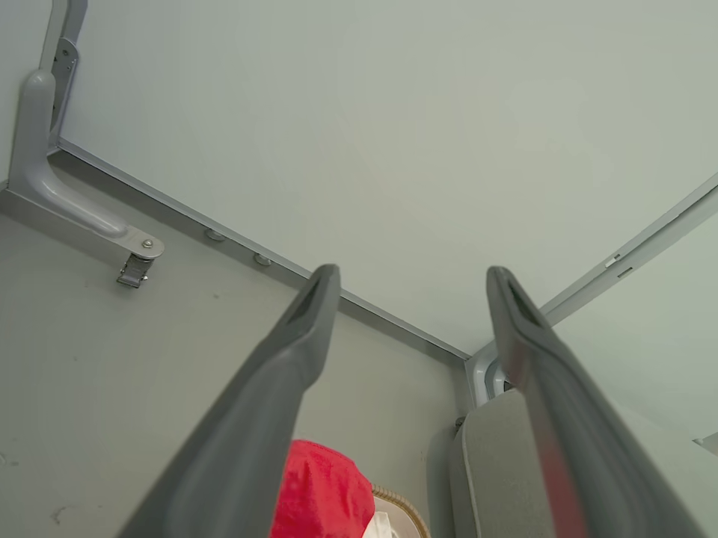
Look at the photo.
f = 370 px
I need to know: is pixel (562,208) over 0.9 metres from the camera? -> no
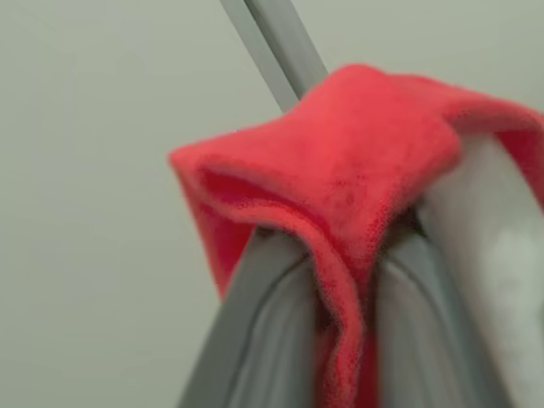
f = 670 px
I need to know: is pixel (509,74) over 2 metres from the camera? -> no
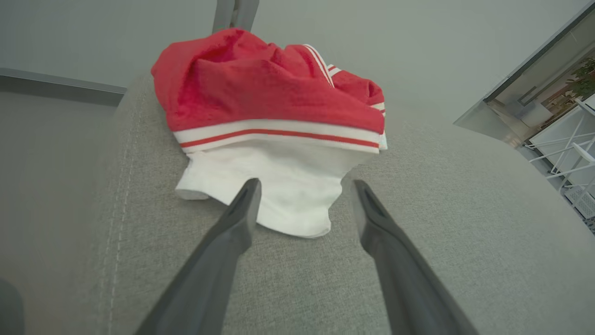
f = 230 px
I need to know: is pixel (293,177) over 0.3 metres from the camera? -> no
